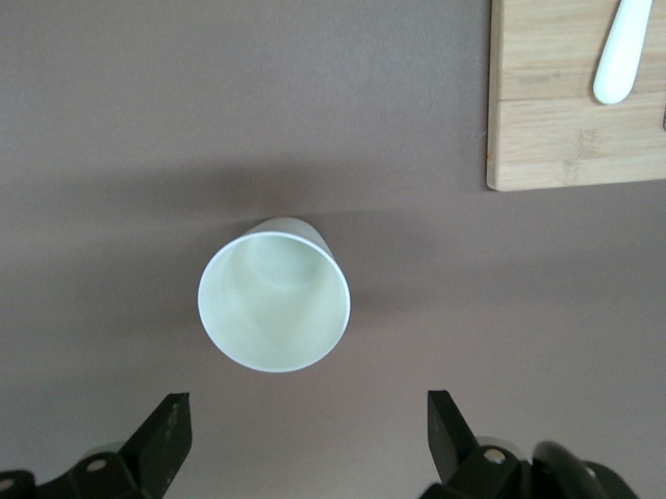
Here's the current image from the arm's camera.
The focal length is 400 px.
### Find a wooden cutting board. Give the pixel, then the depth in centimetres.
column 552, row 125, 25.0 centimetres

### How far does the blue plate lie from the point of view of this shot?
No blue plate in this image.

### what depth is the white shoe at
No white shoe visible.

